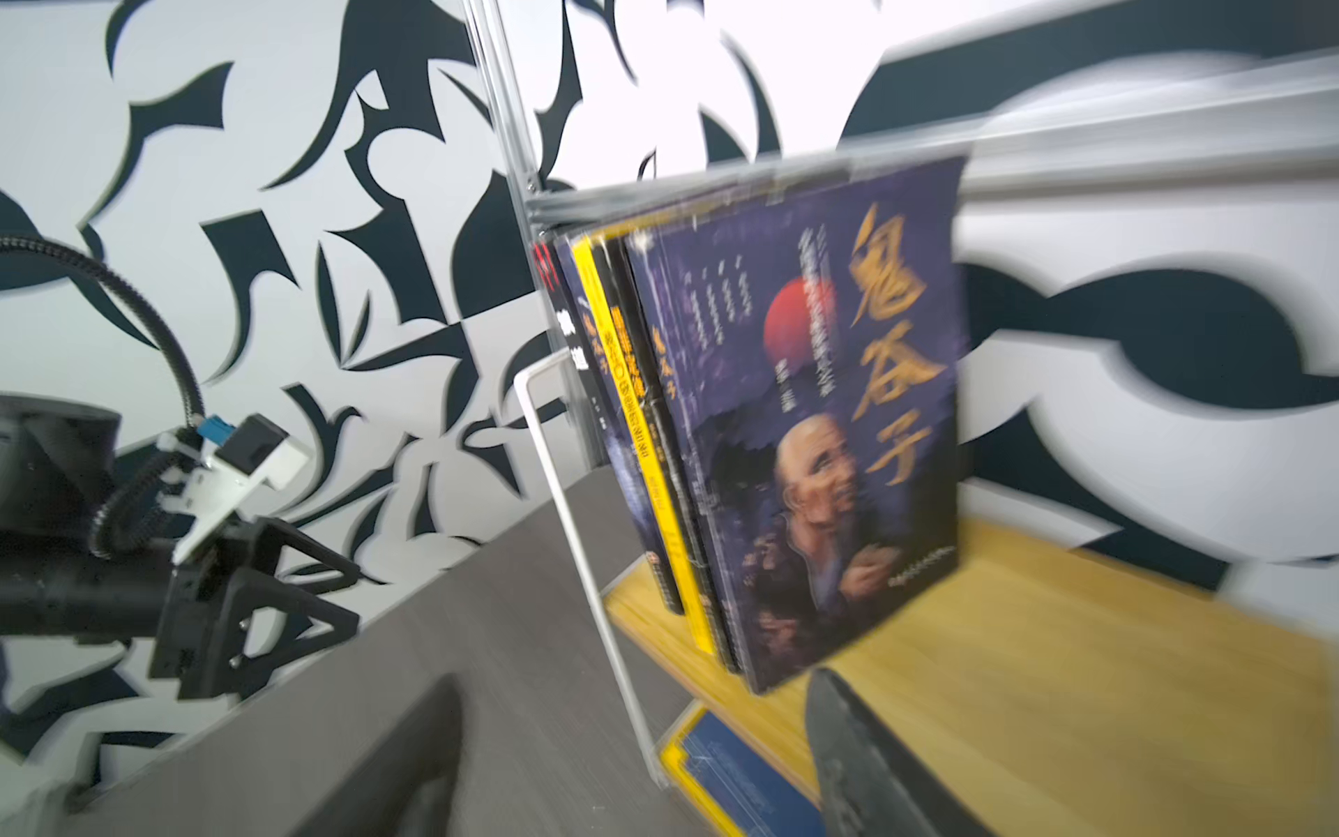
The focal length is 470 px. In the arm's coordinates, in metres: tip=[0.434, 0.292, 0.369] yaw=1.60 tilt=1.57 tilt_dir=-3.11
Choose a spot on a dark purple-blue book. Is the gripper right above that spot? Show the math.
Dark purple-blue book: pixel (802, 291)
Spot straight below the gripper: below the image
Gap right in the image ≈ 0.077 m
Gap up in the image ≈ 0.136 m
Image right, in the arm's axes = (cos(yaw), sin(yaw)) = (cos(1.60), sin(1.60)) = (-0.029, 1.000)
Image up, in the arm's axes = (-sin(yaw), cos(yaw)) = (-1.000, -0.029)
Move = gap right × image right + gap up × image up = 0.077 × (-0.029, 1.000) + 0.136 × (-1.000, -0.029) = (-0.138, 0.073) m
Target = tip + move = (0.434, 0.292) + (-0.138, 0.073) = (0.296, 0.365) m
Length of the move = √((-0.138)² + 0.073²) = 0.156 m
Lined up (within 0.02 m)? 0.156 ≥ 0.02, so no
